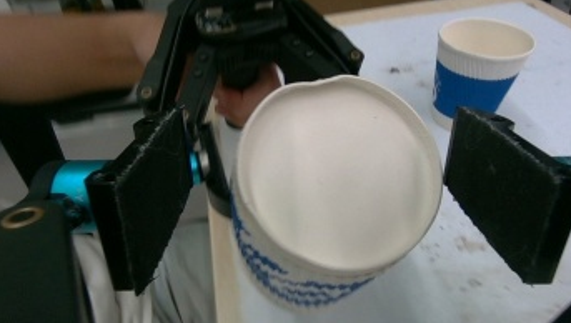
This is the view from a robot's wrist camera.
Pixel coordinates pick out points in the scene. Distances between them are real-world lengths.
direct distance point (213, 70)–point (523, 173) ... 0.146 m.
point (188, 99) z-depth ... 0.168 m.
measured depth of point (195, 238) ... 0.403 m.
point (217, 295) or point (75, 228) farther away ... Point (217, 295).
depth at point (213, 70) ... 0.183 m.
